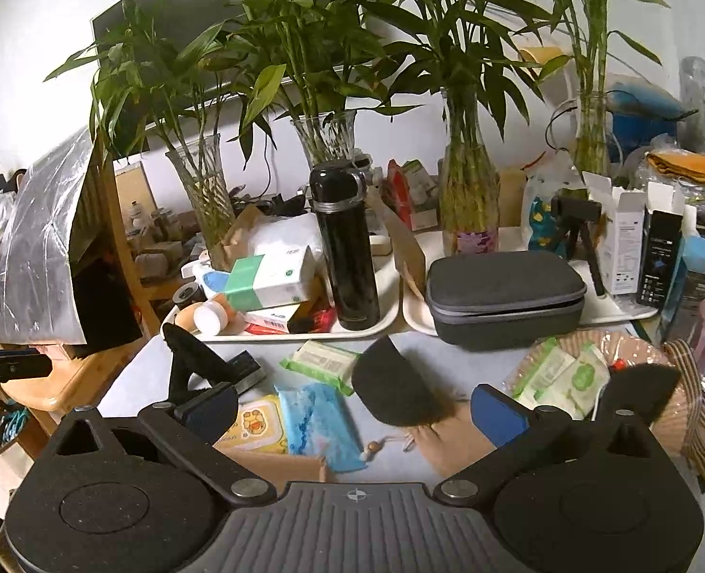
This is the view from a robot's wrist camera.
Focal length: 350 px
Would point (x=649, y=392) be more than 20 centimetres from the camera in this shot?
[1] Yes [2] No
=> [1]
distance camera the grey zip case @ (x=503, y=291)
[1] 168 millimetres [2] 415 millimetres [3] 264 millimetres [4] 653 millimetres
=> [2]
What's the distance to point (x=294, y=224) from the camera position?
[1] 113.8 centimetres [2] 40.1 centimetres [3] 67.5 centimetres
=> [3]
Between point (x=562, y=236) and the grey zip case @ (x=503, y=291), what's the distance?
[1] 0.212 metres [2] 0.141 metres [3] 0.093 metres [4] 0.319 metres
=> [1]
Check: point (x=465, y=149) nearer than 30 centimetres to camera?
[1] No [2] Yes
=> [1]
